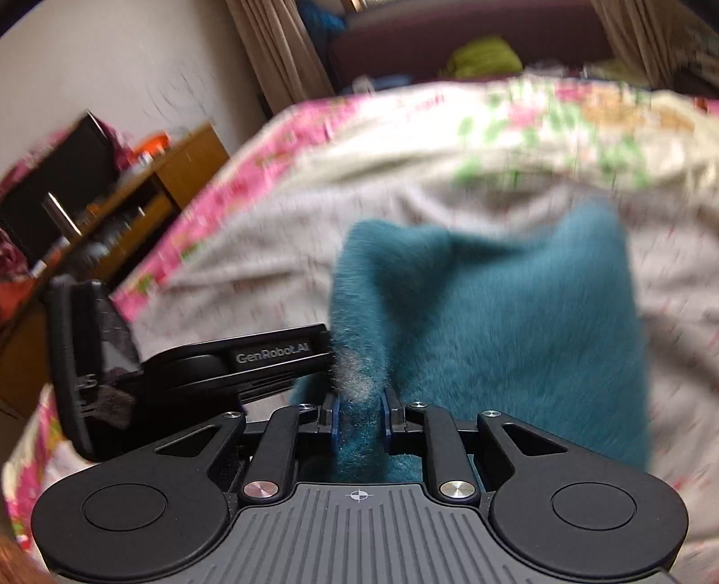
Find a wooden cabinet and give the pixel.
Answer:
(179, 175)

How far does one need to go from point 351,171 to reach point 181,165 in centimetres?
97.2

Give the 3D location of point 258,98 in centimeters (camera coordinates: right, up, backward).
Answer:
(-70.0, 145.7, -189.4)

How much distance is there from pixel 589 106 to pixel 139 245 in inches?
55.30

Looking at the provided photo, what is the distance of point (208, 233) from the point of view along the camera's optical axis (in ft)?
2.10

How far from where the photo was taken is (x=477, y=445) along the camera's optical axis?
3.22 inches

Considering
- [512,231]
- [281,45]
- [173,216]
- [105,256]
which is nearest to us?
[512,231]

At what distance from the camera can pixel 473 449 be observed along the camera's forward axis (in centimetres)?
8.3

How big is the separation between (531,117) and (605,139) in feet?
0.59

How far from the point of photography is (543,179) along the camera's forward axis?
34.9 cm

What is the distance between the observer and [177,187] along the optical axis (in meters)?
1.10

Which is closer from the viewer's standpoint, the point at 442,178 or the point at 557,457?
the point at 557,457

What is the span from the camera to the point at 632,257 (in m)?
0.25

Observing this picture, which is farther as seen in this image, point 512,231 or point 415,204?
point 415,204

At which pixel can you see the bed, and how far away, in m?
[269, 251], 0.431 m

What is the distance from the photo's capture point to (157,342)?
0.42 m

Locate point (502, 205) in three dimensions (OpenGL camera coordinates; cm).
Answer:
(16.9, 12.5, -36.1)

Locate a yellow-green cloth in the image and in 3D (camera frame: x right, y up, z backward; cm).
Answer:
[485,56], at (60.7, 123.6, -119.7)

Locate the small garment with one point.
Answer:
[494,324]

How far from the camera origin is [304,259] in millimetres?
380

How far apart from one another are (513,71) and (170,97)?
1.81 metres
